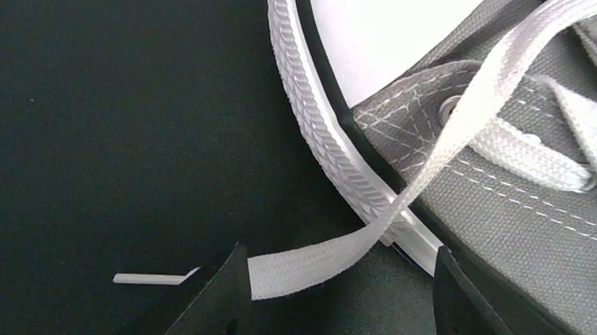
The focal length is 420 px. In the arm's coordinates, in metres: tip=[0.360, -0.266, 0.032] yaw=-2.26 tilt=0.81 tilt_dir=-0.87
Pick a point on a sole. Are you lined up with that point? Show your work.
Sole: pixel (365, 190)
Going straight down, the gripper lands at: (333, 274)
Offset right in the image ~ 0.007 m
Offset up in the image ~ 0.021 m
Image right, in the arm's axes = (cos(yaw), sin(yaw)) = (cos(-2.26), sin(-2.26)) = (-0.636, -0.772)
Image up, in the arm's axes = (-sin(yaw), cos(yaw)) = (0.772, -0.636)
Move = offset right * image right + offset up * image up = 0.007 * (-0.636, -0.772) + 0.021 * (0.772, -0.636) = (0.012, -0.019) m
New position = tip + move = (0.360, -0.266) + (0.012, -0.019) = (0.372, -0.285) m
Distance to move = sqrt(0.012**2 + (-0.019)**2) = 0.022 m
Lined up (within 0.02 m)? 0.022 >= 0.02, so no
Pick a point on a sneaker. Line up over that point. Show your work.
Sneaker: pixel (484, 103)
Going straight down, the gripper lands at: (333, 274)
Offset right in the image ~ 0.030 m
Offset up in the image ~ 0.038 m
Image right, in the arm's axes = (cos(yaw), sin(yaw)) = (cos(-2.26), sin(-2.26)) = (-0.636, -0.772)
Image up, in the arm's axes = (-sin(yaw), cos(yaw)) = (0.772, -0.636)
Move = offset right * image right + offset up * image up = 0.030 * (-0.636, -0.772) + 0.038 * (0.772, -0.636) = (0.010, -0.047) m
New position = tip + move = (0.360, -0.266) + (0.010, -0.047) = (0.370, -0.313) m
Distance to move = sqrt(0.010**2 + (-0.047)**2) = 0.048 m
Already lined up (within 0.02 m)? 0.048 >= 0.02, so no
